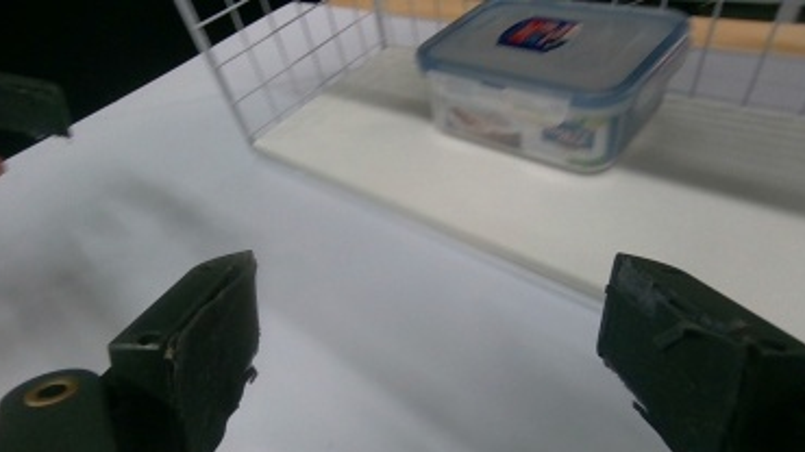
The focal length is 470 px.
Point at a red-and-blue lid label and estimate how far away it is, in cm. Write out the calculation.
Position in the image: (531, 33)
Edges: (501, 34), (568, 34)
Size in the image = 568 - 501 = 67 px
Physical size ≈ 3.5 cm
Depth = focal length * physical size / size in the image = 470 * 3.5 / 67 = 24.6 cm
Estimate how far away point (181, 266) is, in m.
0.285
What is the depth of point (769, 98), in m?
0.266
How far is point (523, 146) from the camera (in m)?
0.258
